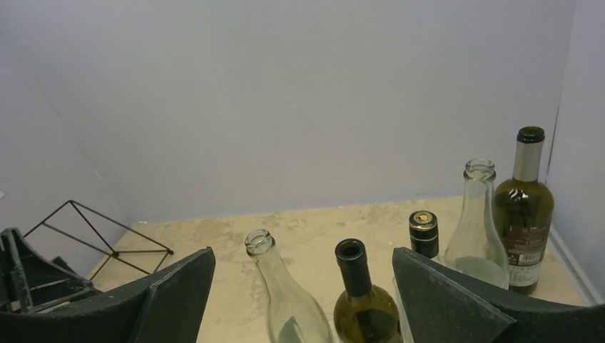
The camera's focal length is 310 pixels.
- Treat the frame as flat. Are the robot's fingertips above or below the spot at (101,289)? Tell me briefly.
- In the frame, the robot's fingertips are above the spot at (101,289).
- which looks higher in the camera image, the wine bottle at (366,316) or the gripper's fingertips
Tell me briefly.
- The gripper's fingertips are higher in the camera image.
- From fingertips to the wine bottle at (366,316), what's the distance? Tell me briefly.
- 0.215m from the fingertips.
